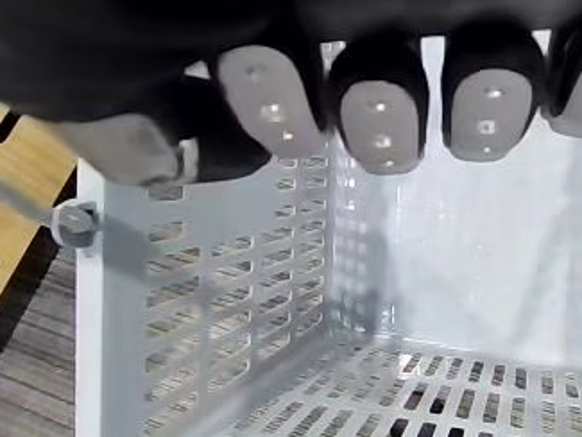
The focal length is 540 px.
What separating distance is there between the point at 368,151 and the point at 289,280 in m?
0.27

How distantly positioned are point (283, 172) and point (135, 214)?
0.380 feet

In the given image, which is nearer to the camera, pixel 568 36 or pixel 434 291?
pixel 568 36

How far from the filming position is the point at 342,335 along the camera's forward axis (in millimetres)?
400

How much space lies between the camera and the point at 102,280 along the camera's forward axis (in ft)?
0.80

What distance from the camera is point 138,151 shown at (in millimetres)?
95

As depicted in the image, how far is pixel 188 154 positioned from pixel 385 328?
0.33 m

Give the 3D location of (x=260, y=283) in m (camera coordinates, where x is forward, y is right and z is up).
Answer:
(0.330, -0.016, -0.038)

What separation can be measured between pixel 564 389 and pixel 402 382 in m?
0.10

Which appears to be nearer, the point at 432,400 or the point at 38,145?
the point at 432,400

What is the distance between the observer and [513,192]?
339mm

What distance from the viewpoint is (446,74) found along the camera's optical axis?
83mm

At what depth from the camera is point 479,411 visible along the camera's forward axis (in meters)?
0.29

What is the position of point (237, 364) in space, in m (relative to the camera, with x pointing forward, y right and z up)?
(0.314, -0.028, -0.079)

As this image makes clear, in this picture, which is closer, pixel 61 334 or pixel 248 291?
pixel 248 291

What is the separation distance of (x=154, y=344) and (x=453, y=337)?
0.20 meters

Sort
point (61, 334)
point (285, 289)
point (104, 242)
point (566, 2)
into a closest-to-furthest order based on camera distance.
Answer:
point (566, 2)
point (104, 242)
point (285, 289)
point (61, 334)

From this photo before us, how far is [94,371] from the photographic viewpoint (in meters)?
0.25

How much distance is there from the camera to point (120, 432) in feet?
0.83

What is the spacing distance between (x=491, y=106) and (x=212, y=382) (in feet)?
0.81

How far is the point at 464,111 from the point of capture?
0.09 metres

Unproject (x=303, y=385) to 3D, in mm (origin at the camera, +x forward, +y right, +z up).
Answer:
(332, 9, -98)

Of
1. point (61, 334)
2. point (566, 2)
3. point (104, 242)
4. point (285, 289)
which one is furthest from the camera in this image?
point (61, 334)
